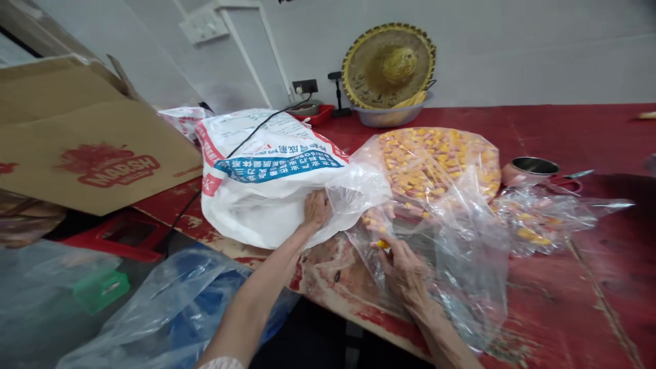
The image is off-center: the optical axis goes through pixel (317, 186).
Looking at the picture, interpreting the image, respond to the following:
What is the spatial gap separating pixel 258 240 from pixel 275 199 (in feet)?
0.560

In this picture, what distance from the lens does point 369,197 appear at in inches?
15.77

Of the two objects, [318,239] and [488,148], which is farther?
[488,148]

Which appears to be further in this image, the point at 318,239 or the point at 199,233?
the point at 199,233

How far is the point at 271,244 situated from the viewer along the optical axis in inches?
15.35

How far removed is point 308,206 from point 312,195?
0.044 metres

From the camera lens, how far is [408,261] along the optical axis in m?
0.280

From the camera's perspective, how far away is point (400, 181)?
480mm

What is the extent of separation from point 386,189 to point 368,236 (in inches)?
6.31

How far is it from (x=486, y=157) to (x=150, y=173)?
3.794ft

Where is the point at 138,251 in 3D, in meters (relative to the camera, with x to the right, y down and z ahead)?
(-1.399, 0.678, 1.247)

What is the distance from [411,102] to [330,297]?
999 millimetres

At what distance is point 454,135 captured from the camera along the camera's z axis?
47.3 cm

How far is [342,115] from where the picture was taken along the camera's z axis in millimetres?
1039

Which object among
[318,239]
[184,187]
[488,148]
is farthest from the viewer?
[184,187]

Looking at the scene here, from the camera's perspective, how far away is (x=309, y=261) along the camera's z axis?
0.378 m

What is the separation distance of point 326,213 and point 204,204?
1.050ft

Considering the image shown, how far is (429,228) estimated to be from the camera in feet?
1.236

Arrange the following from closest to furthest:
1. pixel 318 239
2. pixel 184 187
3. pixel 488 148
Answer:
pixel 318 239, pixel 488 148, pixel 184 187

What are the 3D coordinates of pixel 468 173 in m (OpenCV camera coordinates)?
(0.380, -0.040, 0.398)

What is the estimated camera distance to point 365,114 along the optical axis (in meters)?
0.764

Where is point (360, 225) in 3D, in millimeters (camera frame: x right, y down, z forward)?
(113, 135, 414)
